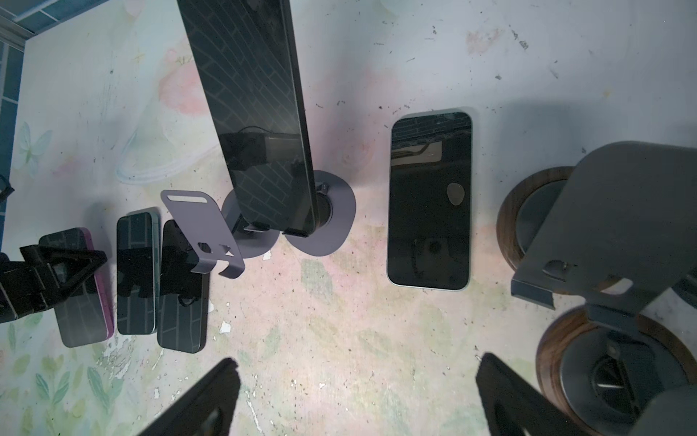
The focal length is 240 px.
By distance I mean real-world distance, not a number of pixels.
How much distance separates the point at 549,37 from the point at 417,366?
0.292m

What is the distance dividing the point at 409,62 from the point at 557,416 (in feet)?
0.890

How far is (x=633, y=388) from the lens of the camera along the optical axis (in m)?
0.154

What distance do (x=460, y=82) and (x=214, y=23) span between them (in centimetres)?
20.2

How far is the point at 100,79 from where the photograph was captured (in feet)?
1.296

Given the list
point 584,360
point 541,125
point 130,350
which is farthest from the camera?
point 130,350

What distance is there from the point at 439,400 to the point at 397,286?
0.096 metres

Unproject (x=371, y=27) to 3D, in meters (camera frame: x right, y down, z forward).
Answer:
(0.019, -0.200, 0.262)

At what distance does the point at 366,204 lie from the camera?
9.73 inches

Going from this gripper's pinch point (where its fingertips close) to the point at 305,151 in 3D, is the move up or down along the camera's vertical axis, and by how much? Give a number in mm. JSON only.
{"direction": "up", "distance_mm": 95}

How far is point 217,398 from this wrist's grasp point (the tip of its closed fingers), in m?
0.046

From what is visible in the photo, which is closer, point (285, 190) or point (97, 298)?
point (285, 190)

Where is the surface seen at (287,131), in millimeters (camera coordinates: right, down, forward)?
(-41, -55, 151)

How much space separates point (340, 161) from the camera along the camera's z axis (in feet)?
0.851

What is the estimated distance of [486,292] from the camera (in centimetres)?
20.9

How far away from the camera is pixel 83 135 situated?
15.56 inches

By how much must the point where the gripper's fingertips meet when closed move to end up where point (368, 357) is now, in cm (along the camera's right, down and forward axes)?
(1.4, 6.4, 13.9)

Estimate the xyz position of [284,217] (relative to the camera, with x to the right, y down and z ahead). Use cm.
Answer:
(-5.2, -0.7, 18.5)

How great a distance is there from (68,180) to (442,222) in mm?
574

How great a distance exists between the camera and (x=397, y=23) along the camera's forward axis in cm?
25.4

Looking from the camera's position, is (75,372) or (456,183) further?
(75,372)

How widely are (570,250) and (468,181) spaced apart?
3.46 inches

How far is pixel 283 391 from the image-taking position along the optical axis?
25.6 cm

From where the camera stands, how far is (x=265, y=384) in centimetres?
26.3

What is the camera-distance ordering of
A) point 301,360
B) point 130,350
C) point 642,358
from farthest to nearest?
1. point 130,350
2. point 301,360
3. point 642,358

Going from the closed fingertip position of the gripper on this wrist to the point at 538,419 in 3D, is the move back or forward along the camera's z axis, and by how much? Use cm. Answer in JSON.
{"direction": "back", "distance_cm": 3.1}
